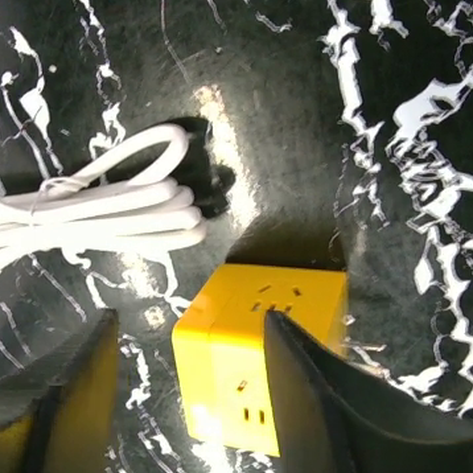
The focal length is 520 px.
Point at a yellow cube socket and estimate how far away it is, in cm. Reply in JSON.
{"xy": [218, 334], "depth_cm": 19.5}
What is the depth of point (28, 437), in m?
0.07
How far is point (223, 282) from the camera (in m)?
0.23
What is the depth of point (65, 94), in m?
0.24
